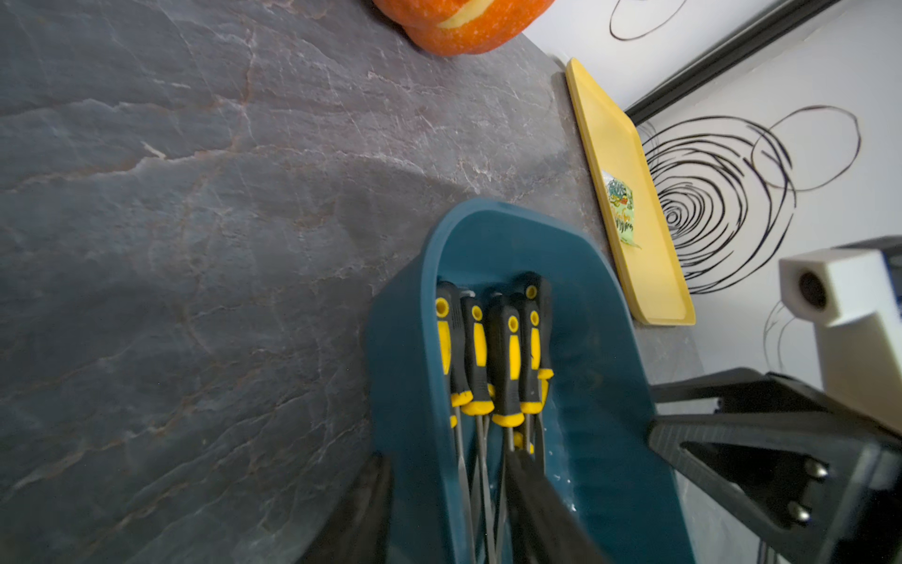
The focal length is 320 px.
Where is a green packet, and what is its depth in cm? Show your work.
Position in the image: (618, 191)
Endpoints: (615, 178), (632, 246)
Size in pixels = √((632 − 615)² + (246 − 178)²) = 70 px
Actual size ≈ 9.3 cm
Depth = focal length × actual size / size in pixels = 320 × 9.3 / 70 = 42.5 cm
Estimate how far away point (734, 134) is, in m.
0.566
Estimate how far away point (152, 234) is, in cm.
10.9
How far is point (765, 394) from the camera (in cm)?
18.6
